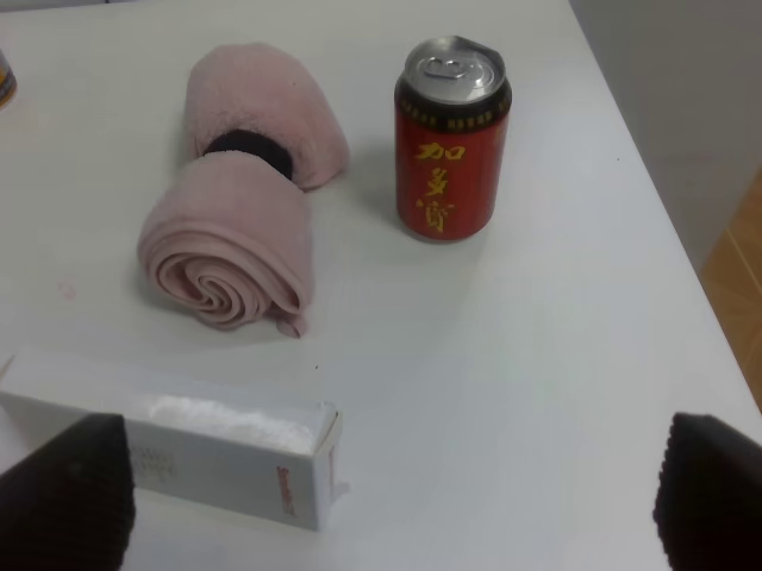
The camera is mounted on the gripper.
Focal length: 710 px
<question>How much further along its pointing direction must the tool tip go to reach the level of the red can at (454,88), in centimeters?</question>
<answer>28.7 cm.</answer>
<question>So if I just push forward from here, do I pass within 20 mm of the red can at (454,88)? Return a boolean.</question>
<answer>False</answer>
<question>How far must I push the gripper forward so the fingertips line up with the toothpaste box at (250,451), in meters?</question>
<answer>0.151 m.</answer>
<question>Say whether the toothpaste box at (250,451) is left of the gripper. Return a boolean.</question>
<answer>True</answer>
